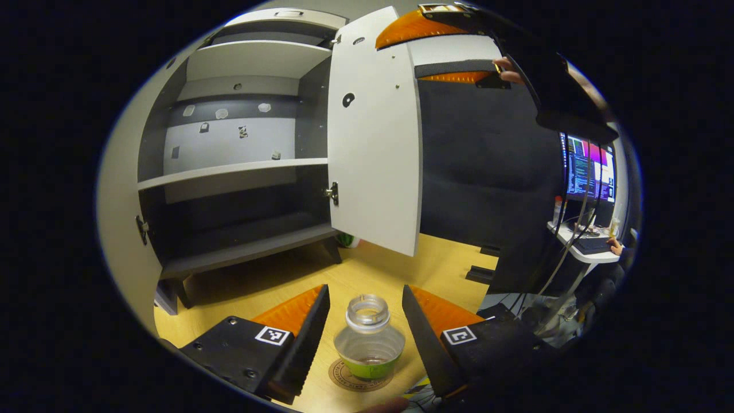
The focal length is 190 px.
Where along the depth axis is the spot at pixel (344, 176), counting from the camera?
About 397 mm.

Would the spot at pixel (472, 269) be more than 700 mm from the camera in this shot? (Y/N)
N

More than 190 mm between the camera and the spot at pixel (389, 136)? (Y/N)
Y

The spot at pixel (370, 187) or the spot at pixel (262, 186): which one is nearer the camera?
The spot at pixel (370, 187) is closest.

